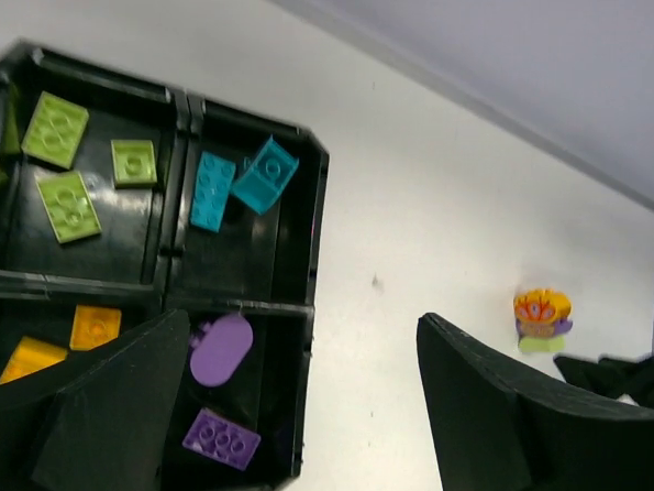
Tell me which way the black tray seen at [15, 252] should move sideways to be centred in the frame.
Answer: right
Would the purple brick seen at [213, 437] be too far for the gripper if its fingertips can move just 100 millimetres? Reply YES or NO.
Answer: YES
